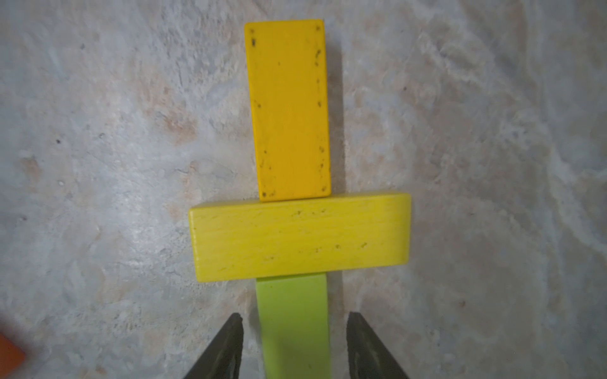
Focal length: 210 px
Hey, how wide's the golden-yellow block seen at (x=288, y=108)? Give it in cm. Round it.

3 cm.

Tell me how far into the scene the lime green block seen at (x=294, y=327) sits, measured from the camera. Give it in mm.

95 mm.

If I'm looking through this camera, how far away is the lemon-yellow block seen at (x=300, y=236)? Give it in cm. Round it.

9 cm.

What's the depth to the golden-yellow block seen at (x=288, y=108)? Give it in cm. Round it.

8 cm.

